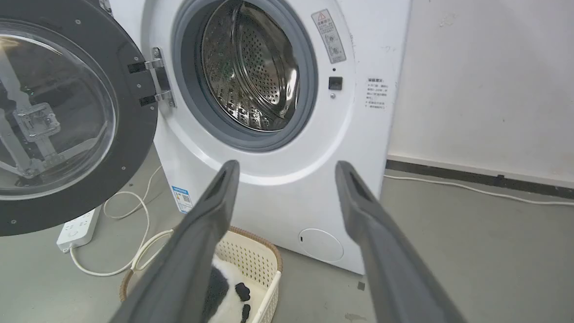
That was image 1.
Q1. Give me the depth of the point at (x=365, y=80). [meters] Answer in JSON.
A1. {"result_m": 0.366}

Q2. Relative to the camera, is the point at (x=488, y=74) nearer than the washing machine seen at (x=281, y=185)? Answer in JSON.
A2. {"result": false}

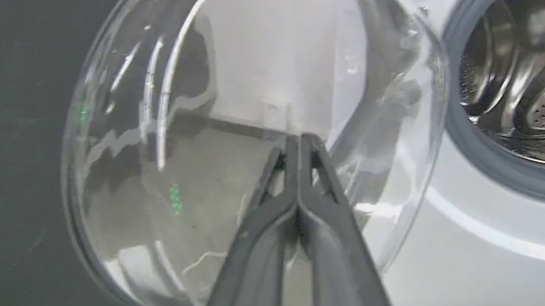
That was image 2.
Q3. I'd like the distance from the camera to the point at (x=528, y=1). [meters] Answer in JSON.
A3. {"result_m": 0.627}

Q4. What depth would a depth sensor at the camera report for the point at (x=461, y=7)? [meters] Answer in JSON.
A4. {"result_m": 0.414}

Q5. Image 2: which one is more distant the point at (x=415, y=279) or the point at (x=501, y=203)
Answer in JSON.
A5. {"result": "point at (x=415, y=279)"}

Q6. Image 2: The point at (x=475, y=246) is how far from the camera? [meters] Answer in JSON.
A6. {"result_m": 0.525}

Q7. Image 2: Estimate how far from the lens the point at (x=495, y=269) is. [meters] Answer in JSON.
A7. {"result_m": 0.527}

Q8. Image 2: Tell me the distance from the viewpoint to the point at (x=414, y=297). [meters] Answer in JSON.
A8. {"result_m": 0.622}

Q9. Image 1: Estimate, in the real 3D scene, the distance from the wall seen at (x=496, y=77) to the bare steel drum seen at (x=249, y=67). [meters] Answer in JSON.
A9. {"result_m": 0.775}

